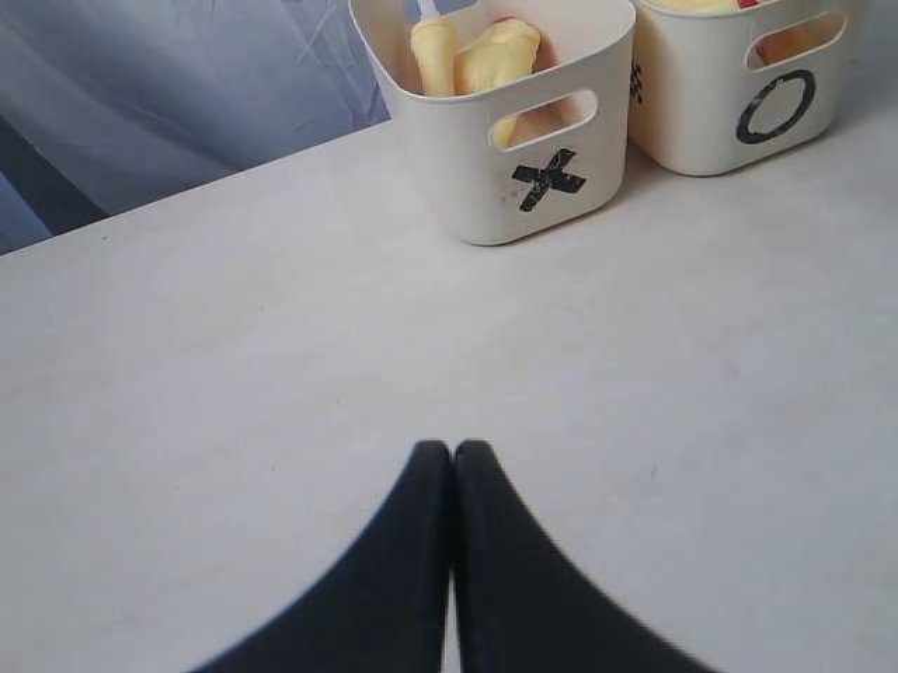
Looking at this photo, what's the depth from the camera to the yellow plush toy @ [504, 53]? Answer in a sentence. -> From the viewpoint of this photo, the yellow plush toy @ [504, 53] is 58.0 centimetres away.
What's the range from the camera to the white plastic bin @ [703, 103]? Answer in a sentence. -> The distance between the lens and the white plastic bin @ [703, 103] is 50.5 centimetres.
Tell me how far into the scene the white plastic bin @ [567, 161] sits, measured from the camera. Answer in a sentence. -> The white plastic bin @ [567, 161] has a depth from the camera of 49.8 centimetres.
